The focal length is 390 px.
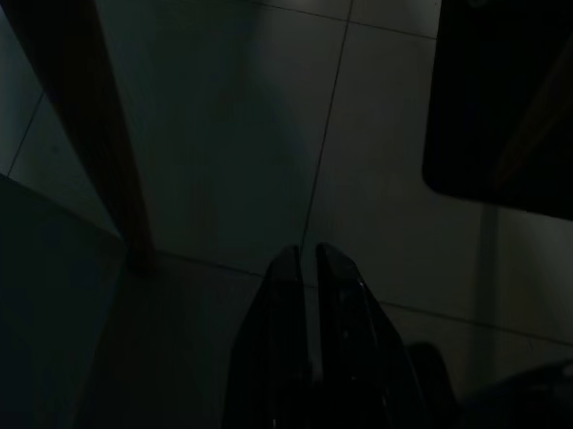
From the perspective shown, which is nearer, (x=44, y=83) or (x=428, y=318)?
(x=44, y=83)

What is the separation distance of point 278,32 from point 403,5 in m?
0.302

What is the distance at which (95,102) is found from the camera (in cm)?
29.6

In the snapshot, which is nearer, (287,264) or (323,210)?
(287,264)

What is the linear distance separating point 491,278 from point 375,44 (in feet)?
1.807

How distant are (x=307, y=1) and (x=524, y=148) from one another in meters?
0.578

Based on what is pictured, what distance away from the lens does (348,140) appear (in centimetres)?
79.7

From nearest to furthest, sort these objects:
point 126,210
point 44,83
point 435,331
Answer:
1. point 44,83
2. point 126,210
3. point 435,331

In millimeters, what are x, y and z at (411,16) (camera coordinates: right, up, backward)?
(288, 456, -887)

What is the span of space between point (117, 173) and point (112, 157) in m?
0.027

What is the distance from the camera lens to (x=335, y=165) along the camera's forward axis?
0.779 m

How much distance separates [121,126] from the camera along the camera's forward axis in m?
0.347

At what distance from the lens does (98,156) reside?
1.152 ft

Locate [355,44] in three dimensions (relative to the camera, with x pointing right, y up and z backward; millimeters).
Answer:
(155, 381, -865)

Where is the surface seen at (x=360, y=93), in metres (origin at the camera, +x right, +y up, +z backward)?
(0.158, 0.258, -0.829)

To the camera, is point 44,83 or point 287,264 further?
point 44,83

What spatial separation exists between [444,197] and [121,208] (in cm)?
59.7

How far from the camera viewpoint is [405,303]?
70.6cm

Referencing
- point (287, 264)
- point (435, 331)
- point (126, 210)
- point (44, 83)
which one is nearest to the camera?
point (287, 264)

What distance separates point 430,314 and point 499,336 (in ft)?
0.421

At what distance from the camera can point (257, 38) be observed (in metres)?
0.865

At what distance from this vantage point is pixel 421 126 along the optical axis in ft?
2.654

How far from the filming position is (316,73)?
2.761 ft
